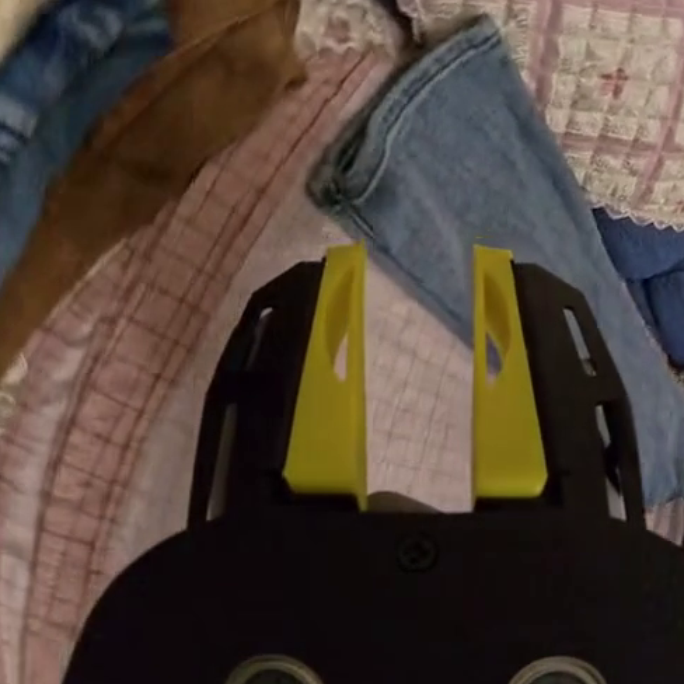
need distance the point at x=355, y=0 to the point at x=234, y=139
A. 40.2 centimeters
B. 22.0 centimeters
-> B
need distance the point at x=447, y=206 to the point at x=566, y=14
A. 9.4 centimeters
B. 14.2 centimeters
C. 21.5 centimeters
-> C
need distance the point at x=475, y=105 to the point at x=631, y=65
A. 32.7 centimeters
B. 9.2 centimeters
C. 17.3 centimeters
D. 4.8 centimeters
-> C
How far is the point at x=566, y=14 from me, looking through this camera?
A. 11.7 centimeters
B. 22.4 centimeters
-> B
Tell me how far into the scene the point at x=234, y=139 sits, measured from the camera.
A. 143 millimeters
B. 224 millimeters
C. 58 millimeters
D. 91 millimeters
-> B
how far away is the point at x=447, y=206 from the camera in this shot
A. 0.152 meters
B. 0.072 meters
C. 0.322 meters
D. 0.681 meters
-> C
